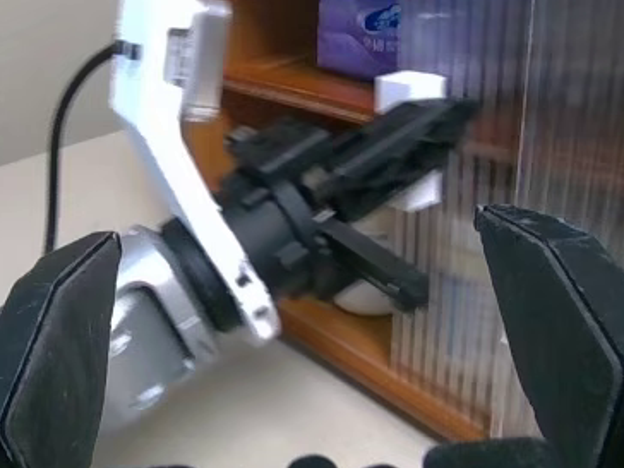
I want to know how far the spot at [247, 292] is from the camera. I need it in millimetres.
Approximately 230 millimetres.
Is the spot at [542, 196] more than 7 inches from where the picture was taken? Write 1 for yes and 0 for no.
1
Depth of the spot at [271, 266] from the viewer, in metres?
Approximately 0.243 metres.
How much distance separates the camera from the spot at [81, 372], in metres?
Approximately 0.086 metres.
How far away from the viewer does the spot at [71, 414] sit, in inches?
Approximately 3.2 inches.
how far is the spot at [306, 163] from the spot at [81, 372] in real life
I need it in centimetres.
Approximately 17.8 centimetres.
